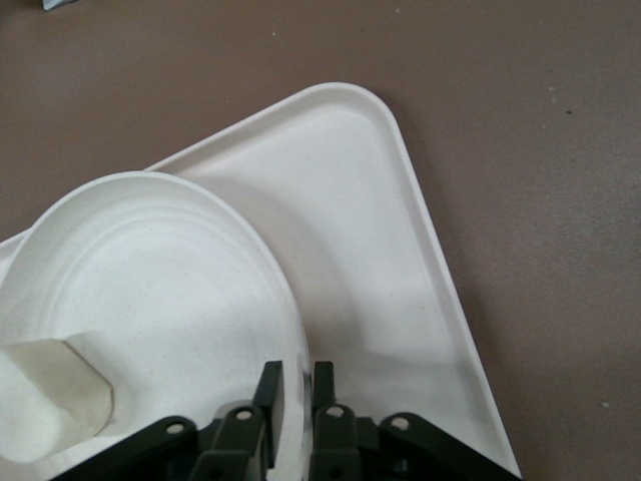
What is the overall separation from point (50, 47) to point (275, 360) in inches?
10.39

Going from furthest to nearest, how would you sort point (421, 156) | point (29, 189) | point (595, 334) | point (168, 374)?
point (29, 189)
point (168, 374)
point (421, 156)
point (595, 334)

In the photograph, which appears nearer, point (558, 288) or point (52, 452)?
point (558, 288)

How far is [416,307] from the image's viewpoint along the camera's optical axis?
0.163 metres

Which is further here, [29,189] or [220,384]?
[29,189]

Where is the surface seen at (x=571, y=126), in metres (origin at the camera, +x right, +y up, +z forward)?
(0.098, 0.045, 0.151)

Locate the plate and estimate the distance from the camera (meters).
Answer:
(150, 282), 0.202 meters

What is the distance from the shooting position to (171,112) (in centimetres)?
22.2

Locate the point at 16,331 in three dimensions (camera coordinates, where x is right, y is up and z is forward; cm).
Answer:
(-17.1, -5.0, 21.4)

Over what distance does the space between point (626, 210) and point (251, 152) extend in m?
0.162

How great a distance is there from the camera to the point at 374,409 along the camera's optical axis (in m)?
0.165

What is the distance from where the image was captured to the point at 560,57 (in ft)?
0.507

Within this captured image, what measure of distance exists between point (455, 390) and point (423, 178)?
0.089 metres

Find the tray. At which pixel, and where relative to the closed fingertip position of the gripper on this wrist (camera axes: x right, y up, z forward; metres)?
(350, 230), offset (0.023, 0.065, 0.012)

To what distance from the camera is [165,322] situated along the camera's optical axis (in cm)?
19.7

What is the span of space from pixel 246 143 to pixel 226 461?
149 millimetres

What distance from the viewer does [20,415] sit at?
0.178 meters

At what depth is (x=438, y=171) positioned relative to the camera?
6.59 inches

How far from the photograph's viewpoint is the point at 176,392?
0.632 feet

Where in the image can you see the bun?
(50, 396)
